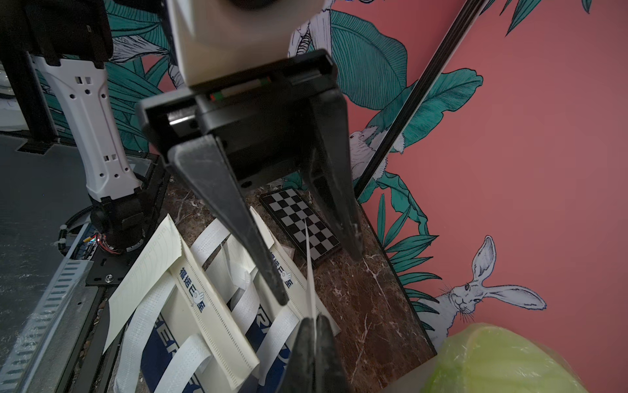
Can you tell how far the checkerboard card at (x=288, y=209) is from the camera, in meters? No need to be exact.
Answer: 0.72m.
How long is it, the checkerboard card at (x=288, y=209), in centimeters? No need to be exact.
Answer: 26cm.
